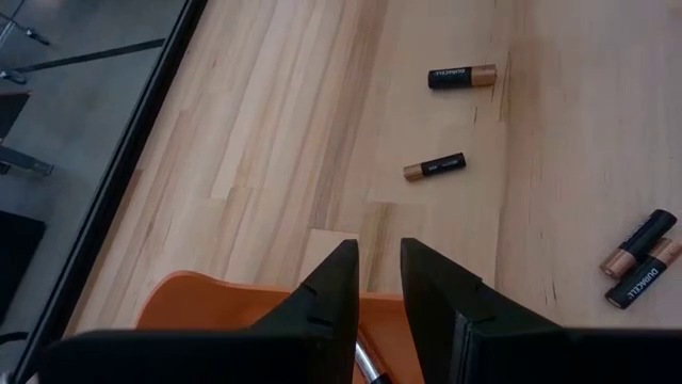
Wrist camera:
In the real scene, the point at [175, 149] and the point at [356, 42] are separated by 0.225m, point to point.
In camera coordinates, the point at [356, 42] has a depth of 0.329m.
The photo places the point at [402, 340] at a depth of 0.210m.
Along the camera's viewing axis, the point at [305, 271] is 0.260m out.
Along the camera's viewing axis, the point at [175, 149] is 0.378m out.
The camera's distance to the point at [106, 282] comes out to 0.344m.
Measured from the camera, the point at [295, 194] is 0.290m away.
